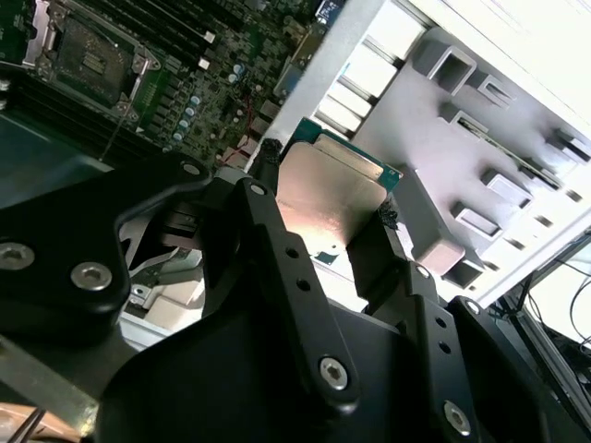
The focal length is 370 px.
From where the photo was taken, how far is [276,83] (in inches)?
12.98

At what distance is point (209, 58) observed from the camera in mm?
311

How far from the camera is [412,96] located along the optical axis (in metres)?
0.348

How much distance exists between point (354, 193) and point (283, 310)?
8.3 cm

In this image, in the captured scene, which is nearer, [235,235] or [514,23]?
[235,235]

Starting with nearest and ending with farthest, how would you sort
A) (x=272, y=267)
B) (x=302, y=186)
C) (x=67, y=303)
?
(x=67, y=303) < (x=272, y=267) < (x=302, y=186)

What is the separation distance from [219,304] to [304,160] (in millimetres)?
65

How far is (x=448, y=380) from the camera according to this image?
0.075m

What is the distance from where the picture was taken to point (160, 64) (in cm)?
32.4

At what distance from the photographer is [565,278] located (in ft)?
4.460

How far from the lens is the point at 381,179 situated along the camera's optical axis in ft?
0.460

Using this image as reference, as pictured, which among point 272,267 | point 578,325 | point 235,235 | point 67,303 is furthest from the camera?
point 578,325

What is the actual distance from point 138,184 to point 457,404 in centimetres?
8.5

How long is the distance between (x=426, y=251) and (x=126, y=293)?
24.4 cm

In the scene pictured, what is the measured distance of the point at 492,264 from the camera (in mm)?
463

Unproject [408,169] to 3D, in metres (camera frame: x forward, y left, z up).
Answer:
(0.379, -0.118, 0.052)

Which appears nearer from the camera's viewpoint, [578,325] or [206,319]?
[206,319]

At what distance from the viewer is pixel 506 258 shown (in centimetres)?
45.4

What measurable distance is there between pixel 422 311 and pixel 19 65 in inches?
15.66

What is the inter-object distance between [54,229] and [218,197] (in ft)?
0.159

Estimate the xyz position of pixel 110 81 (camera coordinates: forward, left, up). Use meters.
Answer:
(0.331, 0.167, 0.126)

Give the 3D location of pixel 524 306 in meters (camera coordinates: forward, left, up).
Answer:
(1.191, -0.756, -0.286)

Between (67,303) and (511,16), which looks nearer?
(67,303)
